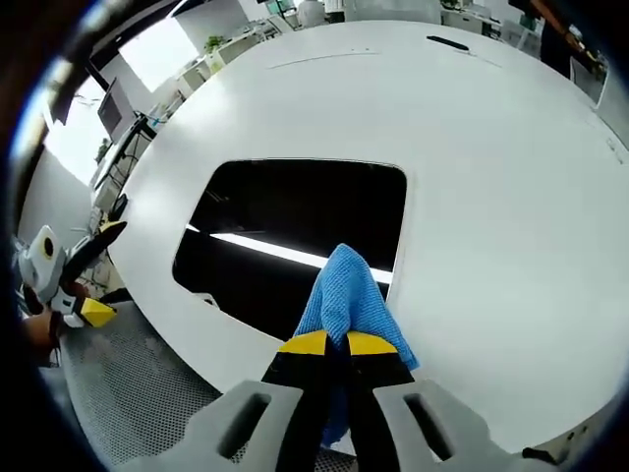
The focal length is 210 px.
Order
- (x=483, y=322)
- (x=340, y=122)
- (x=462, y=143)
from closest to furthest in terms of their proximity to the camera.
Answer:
(x=483, y=322), (x=462, y=143), (x=340, y=122)

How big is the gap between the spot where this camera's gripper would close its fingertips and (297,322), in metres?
0.03

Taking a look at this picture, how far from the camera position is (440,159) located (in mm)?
158

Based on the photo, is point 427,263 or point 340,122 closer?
point 427,263

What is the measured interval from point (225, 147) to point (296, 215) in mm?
184

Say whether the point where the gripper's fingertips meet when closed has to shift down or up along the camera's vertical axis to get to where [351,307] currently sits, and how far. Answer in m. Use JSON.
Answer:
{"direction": "up", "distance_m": 0.019}

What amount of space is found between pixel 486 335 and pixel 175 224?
0.35 metres

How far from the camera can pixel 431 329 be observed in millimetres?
116

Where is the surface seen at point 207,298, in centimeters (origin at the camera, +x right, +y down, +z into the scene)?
(-11.0, 5.7, 16.7)

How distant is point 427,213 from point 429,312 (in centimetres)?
7.3

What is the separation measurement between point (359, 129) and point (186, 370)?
12.37 inches

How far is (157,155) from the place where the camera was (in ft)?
1.24

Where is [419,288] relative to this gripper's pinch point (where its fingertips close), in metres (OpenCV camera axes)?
(0.053, -0.021, 0.000)

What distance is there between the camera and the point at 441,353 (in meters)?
0.11

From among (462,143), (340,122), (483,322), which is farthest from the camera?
(340,122)

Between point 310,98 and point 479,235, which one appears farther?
point 310,98

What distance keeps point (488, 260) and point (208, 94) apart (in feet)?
2.35

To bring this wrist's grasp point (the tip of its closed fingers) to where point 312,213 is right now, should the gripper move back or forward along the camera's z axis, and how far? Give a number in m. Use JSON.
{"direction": "forward", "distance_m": 0.039}

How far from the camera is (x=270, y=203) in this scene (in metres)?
0.18

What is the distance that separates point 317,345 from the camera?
0.09 meters

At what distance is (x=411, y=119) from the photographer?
0.607 feet

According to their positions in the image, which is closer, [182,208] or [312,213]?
[312,213]

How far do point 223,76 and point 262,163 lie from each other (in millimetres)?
627

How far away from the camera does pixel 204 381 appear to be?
0.14 m

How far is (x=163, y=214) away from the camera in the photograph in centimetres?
24.5

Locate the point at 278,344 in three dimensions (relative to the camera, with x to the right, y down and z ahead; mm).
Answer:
(-35, 81, 139)

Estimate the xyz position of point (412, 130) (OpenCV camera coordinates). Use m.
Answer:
(0.090, -0.111, 0.178)
